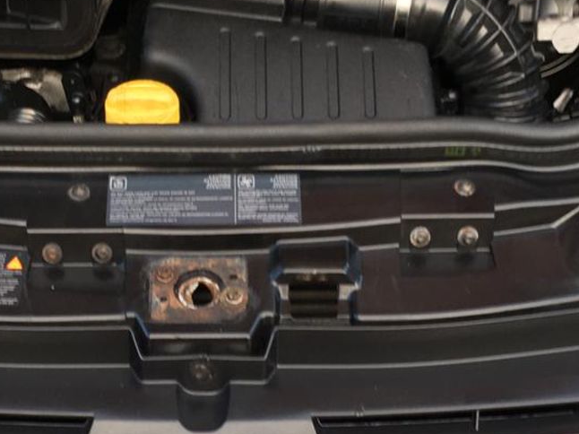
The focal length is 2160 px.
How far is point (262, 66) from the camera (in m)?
1.982
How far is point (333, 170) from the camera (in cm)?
183.1
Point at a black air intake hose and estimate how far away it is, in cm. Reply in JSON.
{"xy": [381, 12], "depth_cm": 199.4}
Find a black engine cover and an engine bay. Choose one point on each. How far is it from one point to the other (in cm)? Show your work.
Black engine cover: pixel (282, 70), depth ~ 197.9 cm
Engine bay: pixel (217, 124), depth ~ 184.3 cm
Difference across the image ~ 8.8 cm
Depth difference = 197.9 - 184.3 = 13.6 cm
Distance = sqrt(difference across the image**2 + depth difference**2) = sqrt(8.8**2 + 13.6**2) = 16.2 cm
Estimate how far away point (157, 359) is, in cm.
174.1
